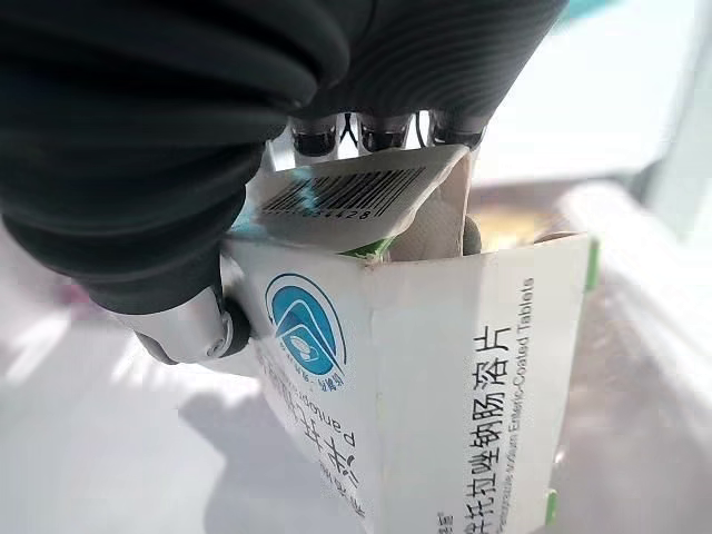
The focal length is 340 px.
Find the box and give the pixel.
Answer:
[445,368]

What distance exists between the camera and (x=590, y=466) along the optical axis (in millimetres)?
225
